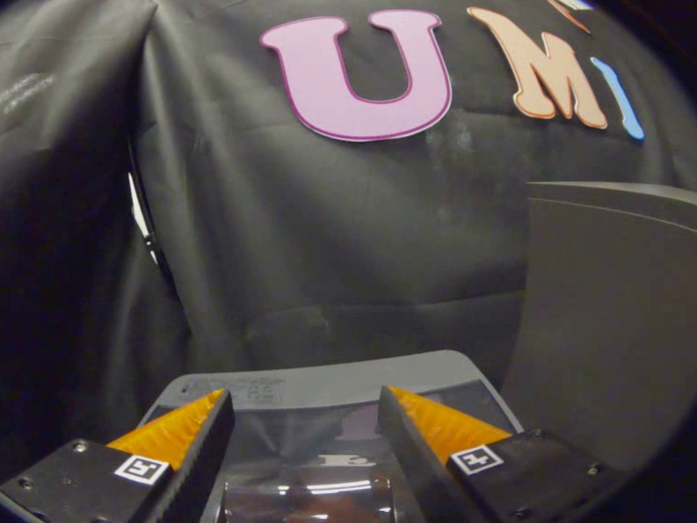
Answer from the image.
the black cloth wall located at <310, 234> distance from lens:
0.372m
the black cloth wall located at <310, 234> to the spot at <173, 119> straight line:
0.260m
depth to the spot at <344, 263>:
0.386m
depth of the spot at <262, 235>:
0.364m
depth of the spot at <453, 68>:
0.298m
